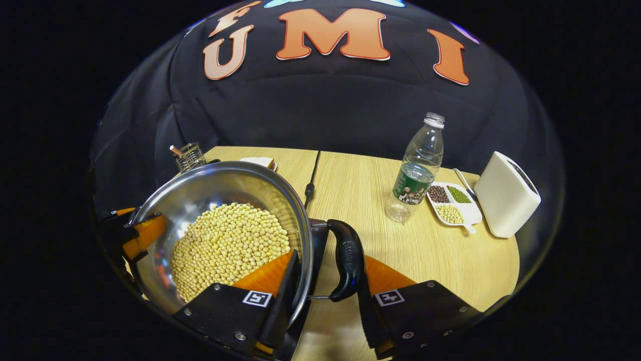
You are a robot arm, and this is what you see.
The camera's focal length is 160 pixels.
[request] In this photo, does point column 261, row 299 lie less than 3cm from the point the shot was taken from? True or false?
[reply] false
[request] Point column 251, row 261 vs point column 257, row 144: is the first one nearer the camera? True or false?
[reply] true
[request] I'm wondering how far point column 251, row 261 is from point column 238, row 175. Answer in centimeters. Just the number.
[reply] 11.9
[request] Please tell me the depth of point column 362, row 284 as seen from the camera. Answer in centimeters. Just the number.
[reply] 8.5
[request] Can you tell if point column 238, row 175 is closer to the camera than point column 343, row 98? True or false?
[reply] true
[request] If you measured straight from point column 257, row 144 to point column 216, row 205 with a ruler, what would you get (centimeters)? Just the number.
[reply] 47.0
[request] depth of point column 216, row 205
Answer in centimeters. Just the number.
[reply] 20.2
